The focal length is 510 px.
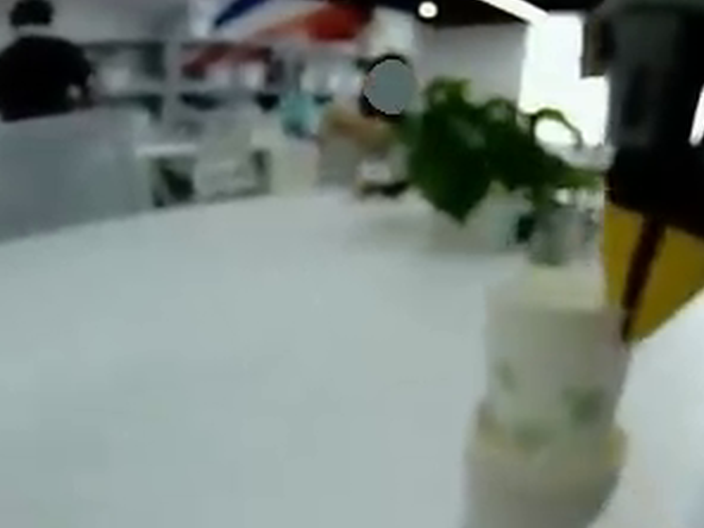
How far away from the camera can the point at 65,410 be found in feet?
1.203

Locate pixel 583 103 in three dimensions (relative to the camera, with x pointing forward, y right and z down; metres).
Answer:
(5.348, 2.696, -1.970)

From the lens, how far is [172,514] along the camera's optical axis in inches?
10.72

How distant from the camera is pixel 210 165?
2.913 meters

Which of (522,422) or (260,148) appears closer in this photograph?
(522,422)

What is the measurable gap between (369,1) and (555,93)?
268.1 cm

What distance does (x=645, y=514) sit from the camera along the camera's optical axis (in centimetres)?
27.6

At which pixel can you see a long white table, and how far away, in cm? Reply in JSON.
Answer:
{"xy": [181, 396], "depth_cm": 40.3}

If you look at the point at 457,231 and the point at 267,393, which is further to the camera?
the point at 457,231

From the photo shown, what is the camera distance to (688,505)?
27.9cm

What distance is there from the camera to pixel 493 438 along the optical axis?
0.197 meters

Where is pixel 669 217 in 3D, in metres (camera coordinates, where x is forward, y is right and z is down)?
(0.148, 0.107, -0.019)

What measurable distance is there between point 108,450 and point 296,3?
631.0cm

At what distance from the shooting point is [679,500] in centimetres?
28.5

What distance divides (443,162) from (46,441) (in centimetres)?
72.2

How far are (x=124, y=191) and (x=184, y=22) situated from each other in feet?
15.462

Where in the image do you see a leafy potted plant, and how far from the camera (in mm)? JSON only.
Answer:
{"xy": [486, 146], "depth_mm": 793}

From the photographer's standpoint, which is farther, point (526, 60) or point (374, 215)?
point (526, 60)

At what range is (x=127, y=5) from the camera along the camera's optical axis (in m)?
4.439
